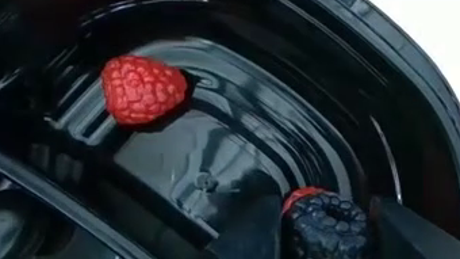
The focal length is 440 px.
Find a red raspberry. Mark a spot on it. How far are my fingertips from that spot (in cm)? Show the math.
Where the fingertips would meet: pixel (316, 218), depth ≈ 11.0 cm
Red raspberry: pixel (144, 84), depth ≈ 13.9 cm
Ahead = object depth - fingertip depth = 13.9 - 11.0 = 2.9 cm
Right of the fingertips ≈ -5.2 cm
Down from the fingertips ≈ -3.7 cm
Total distance = sqrt(ahead^2 + right^2 + down^2) = sqrt(2.9^2 + (-5.2)^2 + (-3.7)^2) = 7.0 cm
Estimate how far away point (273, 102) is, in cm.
14.5
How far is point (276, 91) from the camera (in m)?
0.145
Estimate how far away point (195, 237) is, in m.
0.142
